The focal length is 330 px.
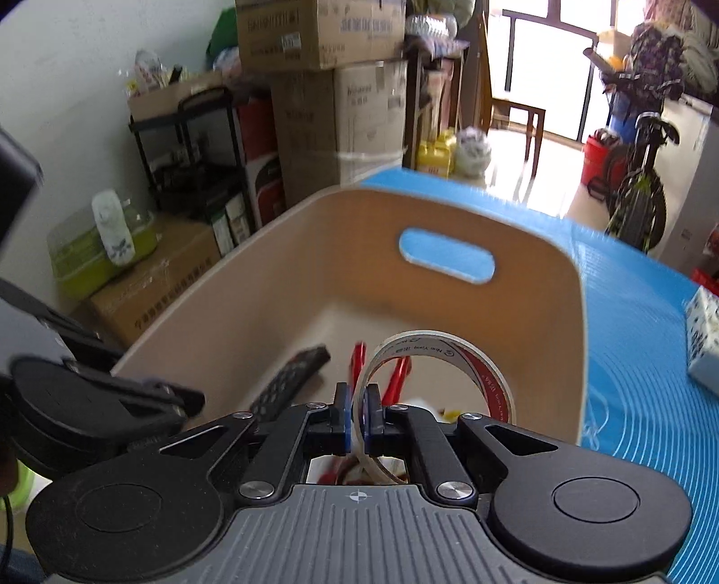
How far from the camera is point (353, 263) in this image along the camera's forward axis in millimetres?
290

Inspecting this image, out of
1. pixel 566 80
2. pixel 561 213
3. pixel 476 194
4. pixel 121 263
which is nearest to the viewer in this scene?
pixel 476 194

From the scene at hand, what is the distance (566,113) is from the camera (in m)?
2.082

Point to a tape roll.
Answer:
(432, 360)

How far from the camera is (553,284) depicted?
0.666 feet

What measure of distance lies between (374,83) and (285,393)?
929mm

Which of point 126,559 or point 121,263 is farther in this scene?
point 121,263

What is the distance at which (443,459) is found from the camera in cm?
6.9

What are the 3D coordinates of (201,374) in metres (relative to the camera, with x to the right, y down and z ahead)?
(-0.099, 0.037, 0.192)

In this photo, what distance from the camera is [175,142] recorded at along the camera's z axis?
929 millimetres

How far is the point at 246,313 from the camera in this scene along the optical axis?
21.6cm

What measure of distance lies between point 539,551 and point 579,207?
189.9 cm

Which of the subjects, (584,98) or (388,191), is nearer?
(388,191)

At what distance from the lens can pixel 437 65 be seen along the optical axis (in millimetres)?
1166

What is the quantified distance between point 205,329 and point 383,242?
0.156 metres

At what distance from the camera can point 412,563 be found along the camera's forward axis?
0.040 m

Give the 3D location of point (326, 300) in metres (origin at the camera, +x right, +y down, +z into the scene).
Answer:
(-0.029, -0.014, 0.299)

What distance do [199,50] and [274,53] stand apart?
59.3 cm
